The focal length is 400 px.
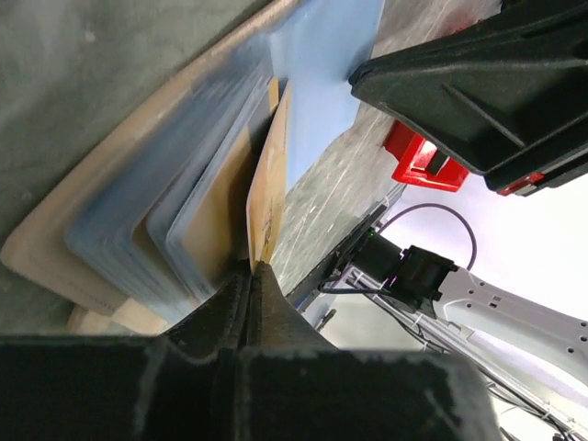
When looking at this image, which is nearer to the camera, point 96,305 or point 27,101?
point 27,101

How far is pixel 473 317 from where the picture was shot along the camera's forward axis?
0.499 metres

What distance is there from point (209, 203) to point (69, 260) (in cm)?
3.6

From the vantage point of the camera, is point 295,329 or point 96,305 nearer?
point 295,329

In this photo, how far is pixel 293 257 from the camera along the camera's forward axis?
0.331 metres

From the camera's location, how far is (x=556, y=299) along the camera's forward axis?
2.513 feet

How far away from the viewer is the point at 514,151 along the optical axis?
0.599ft

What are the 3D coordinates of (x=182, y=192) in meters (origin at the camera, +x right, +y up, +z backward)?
(-0.027, 0.007, -0.093)

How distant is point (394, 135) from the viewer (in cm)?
36.8

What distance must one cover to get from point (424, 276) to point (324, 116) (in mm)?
432

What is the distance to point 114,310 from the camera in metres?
0.113

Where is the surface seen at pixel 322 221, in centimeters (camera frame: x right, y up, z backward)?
(2.5, -0.1, -35.0)

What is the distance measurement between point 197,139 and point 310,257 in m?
0.309

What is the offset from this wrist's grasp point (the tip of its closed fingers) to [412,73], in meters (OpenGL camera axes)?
(0.061, 0.077, -0.011)

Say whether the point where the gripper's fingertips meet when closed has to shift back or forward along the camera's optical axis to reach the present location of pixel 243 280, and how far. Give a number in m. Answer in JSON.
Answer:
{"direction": "back", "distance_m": 0.029}

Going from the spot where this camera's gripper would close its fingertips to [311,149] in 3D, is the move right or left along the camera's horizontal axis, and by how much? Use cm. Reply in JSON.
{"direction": "right", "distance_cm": 2.2}

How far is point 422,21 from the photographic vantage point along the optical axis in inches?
9.89

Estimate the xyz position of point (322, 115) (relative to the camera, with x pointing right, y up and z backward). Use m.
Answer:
(0.012, 0.045, -0.171)

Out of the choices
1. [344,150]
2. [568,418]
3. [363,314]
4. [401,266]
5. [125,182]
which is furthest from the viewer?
[363,314]

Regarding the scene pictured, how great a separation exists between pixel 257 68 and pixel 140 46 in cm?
3.7

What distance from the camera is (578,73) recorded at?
0.156 meters

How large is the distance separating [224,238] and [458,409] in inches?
3.58

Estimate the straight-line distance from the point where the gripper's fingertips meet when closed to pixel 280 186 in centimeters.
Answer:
3.3

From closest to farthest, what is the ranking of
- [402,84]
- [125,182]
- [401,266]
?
[125,182] → [402,84] → [401,266]

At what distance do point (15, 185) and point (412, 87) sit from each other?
5.75 inches

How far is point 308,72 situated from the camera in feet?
0.454

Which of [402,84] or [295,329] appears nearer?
[295,329]
